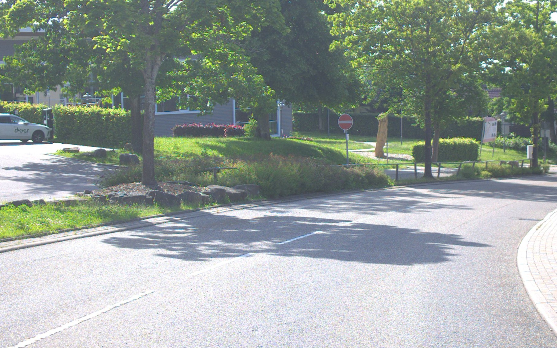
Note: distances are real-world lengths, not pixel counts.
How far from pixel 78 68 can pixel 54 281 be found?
32042mm

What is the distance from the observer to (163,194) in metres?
25.0

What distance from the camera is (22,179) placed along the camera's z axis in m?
34.8

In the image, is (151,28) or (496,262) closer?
(496,262)

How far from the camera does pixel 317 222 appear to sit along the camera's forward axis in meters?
22.8

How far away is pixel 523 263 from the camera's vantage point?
50.4 feet

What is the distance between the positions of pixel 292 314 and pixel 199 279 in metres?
2.91

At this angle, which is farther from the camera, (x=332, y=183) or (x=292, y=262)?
(x=332, y=183)

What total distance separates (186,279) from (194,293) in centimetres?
142

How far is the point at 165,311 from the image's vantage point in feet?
33.6

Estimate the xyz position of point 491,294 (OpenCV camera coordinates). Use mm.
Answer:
(2434, 1367, 11948)

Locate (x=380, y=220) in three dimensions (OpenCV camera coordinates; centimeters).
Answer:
(230, 105, 2355)

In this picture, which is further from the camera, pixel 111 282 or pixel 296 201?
pixel 296 201

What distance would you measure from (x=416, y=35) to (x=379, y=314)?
3537 centimetres

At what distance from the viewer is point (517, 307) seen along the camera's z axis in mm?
10821

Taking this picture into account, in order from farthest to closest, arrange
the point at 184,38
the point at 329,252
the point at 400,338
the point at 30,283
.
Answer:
1. the point at 184,38
2. the point at 329,252
3. the point at 30,283
4. the point at 400,338

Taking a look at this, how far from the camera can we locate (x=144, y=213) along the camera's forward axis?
71.9 ft

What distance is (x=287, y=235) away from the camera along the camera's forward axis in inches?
768

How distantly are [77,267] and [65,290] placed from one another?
2320mm

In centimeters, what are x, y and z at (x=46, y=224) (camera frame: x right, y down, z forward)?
(-412, 88, 1857)

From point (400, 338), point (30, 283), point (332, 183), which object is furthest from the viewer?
point (332, 183)

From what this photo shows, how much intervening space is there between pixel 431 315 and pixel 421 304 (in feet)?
2.56

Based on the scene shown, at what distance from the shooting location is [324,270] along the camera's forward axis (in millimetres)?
14094
